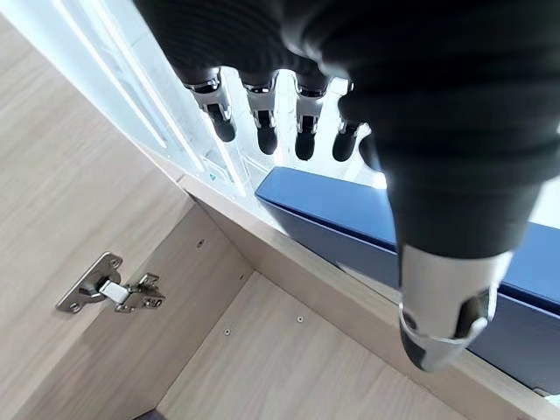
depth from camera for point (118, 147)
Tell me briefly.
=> Judging by eye, point (118, 147) is 231 mm from the camera.
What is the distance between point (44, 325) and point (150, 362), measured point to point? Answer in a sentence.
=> The segment joining point (44, 325) and point (150, 362) has a length of 175 mm.
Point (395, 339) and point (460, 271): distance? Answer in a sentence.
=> A string stretched from point (395, 339) to point (460, 271) would measure 206 mm.
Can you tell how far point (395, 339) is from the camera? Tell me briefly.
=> Judging by eye, point (395, 339) is 243 mm from the camera.
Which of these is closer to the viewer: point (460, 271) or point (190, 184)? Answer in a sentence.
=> Between point (460, 271) and point (190, 184), the one closer to the camera is point (460, 271).
